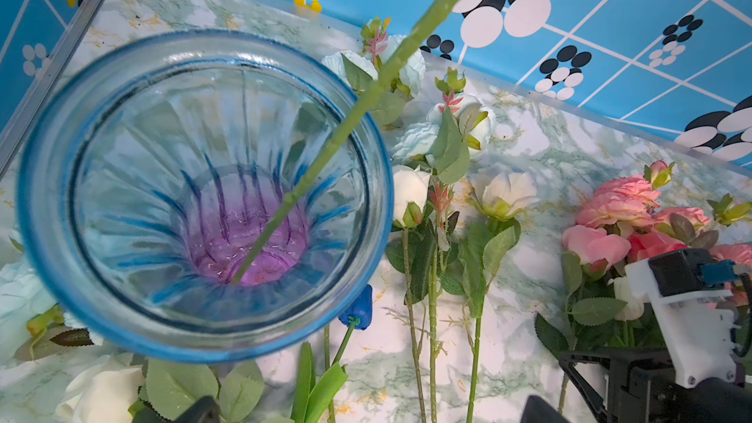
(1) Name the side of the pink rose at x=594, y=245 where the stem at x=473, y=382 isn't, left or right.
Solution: right
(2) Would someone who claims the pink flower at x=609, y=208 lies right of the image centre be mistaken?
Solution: no
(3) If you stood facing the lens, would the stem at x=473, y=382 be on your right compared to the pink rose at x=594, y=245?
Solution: yes
